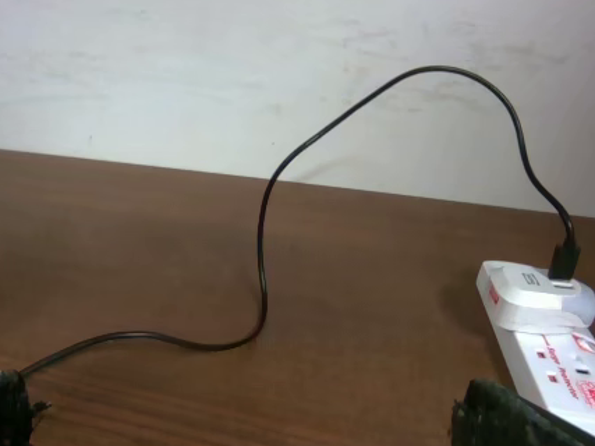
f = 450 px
Q: How far is the point at x=190, y=442 from where the picture was taken? No need to be exact. Answer in a sentence.
A: The picture puts the point at x=190, y=442 at a depth of 26 cm.
Q: How far is the point at x=415, y=187 from where the picture was taken? No need to be exact. Answer in a sentence.
A: The picture puts the point at x=415, y=187 at a depth of 62 cm.
Q: How far is the point at x=326, y=7 from where the picture was taken? No need to be exact. Answer in a sentence.
A: The picture puts the point at x=326, y=7 at a depth of 53 cm.
Q: How far is the point at x=520, y=285 from where the picture was taken? No need to be exact. Answer in a sentence.
A: The picture puts the point at x=520, y=285 at a depth of 35 cm.
Q: How far is the point at x=234, y=388 from where the picture was taken? No need to be exact. Answer in a sentence.
A: The picture puts the point at x=234, y=388 at a depth of 31 cm.
Q: How far is the point at x=496, y=335 from where the picture was taken? No need to be exact. Answer in a sentence.
A: The picture puts the point at x=496, y=335 at a depth of 37 cm.
Q: Let me know the depth of the point at x=134, y=289. No need to be exact. Answer in a sentence.
A: From the viewpoint of this photo, the point at x=134, y=289 is 39 cm away.
